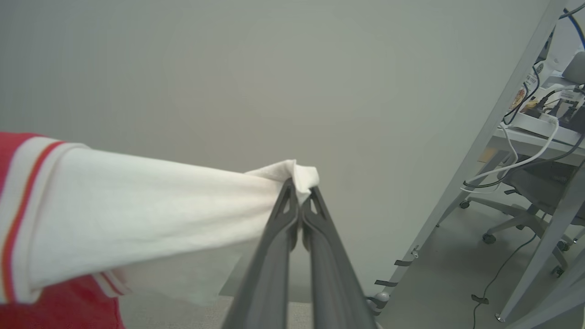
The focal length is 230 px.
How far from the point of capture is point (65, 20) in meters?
0.34

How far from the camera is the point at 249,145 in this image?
0.42m

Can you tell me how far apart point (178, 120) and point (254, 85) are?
16.0 centimetres

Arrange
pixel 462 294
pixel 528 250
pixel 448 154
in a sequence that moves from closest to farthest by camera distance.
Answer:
1. pixel 448 154
2. pixel 462 294
3. pixel 528 250

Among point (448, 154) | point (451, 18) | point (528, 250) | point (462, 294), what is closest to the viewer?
point (451, 18)

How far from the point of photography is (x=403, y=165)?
405 millimetres

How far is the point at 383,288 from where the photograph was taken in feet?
1.87

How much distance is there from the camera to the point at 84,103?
40.9cm

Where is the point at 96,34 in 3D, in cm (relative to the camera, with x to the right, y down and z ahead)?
(-31.4, -21.0, 34.7)

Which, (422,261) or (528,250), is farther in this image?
(528,250)

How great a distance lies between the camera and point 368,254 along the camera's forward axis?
517 millimetres

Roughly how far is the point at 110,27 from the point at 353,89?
1.300ft

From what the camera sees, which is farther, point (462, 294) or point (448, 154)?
point (462, 294)

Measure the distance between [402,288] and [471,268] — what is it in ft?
1.82

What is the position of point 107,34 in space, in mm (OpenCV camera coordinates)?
(-294, -207, 347)

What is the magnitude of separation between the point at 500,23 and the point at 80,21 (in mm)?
638

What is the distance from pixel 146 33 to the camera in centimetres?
34.1

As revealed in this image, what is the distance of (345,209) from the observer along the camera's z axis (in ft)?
1.52

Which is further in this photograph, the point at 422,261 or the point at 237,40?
the point at 422,261

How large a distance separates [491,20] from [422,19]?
3.85 inches

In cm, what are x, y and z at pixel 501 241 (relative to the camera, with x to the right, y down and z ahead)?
(152.1, 56.3, 157.0)

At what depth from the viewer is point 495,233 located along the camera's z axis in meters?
1.63

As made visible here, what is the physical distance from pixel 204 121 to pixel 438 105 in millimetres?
393
